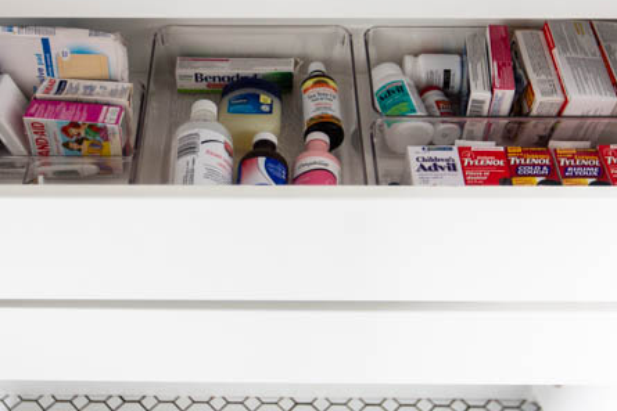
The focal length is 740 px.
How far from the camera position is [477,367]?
3.26 ft

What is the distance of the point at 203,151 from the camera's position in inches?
33.9

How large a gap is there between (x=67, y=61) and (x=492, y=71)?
1.74ft

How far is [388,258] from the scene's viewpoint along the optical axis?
2.65ft

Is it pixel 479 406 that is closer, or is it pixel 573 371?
pixel 573 371

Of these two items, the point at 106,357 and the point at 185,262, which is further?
the point at 106,357

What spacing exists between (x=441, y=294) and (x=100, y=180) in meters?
0.44

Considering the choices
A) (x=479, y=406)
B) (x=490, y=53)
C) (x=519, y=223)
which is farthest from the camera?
(x=479, y=406)

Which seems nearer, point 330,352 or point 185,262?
point 185,262

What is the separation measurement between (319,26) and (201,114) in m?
0.22

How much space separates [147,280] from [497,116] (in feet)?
1.55

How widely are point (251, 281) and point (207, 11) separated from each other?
0.30 metres

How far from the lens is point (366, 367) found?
98 centimetres

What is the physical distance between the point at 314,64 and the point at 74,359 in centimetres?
50

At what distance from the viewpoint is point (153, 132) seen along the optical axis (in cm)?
98

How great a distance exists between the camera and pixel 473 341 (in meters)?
0.94

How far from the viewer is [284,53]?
1.03 meters

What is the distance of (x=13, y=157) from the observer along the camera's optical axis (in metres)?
0.89

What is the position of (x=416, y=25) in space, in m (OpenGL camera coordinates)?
(0.15, 0.25, -1.00)

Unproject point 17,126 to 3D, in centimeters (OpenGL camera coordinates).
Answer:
(-37, 10, -90)

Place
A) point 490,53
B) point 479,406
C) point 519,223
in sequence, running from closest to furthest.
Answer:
point 519,223 → point 490,53 → point 479,406

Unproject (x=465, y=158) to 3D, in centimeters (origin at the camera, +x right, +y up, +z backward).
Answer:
(19, 6, -89)

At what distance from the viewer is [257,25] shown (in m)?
1.00
